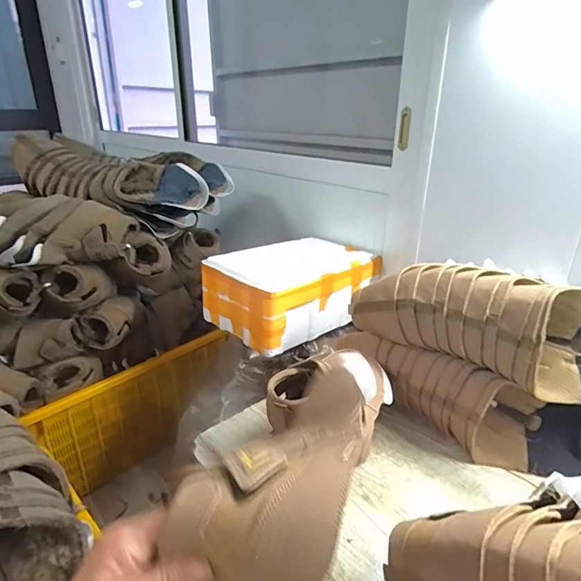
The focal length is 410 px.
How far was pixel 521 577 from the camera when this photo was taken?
1.291 ft

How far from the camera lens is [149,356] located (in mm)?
1258

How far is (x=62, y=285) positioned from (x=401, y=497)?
91.2cm

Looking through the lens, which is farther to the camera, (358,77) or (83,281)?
(358,77)

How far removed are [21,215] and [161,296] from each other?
464 millimetres

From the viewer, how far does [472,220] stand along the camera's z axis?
0.88 meters

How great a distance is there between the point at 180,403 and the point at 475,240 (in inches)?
41.22

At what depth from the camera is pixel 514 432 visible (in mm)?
731

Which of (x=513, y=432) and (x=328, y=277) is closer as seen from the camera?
(x=513, y=432)

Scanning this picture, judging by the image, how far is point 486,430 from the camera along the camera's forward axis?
0.75 meters

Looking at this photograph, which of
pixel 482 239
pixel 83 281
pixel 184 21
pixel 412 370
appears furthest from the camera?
pixel 184 21

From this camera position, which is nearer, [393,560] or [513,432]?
[393,560]

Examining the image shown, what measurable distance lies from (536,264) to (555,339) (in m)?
0.18

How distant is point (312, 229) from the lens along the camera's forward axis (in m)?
1.56

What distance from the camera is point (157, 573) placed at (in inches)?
10.15

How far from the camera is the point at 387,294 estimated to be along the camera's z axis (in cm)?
77.1

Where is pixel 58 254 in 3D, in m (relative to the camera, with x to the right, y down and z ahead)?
(-0.543, -0.085, 0.966)

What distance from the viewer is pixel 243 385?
988 mm

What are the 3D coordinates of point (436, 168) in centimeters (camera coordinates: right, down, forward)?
(31.8, -26.7, 89.9)

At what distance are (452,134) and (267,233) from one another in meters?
0.87

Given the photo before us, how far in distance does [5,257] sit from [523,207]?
1.10 metres

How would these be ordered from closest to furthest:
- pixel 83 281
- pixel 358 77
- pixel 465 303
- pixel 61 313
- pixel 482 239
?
1. pixel 465 303
2. pixel 482 239
3. pixel 83 281
4. pixel 61 313
5. pixel 358 77

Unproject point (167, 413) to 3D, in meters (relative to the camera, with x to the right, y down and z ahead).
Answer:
(-0.408, 0.408, 1.369)
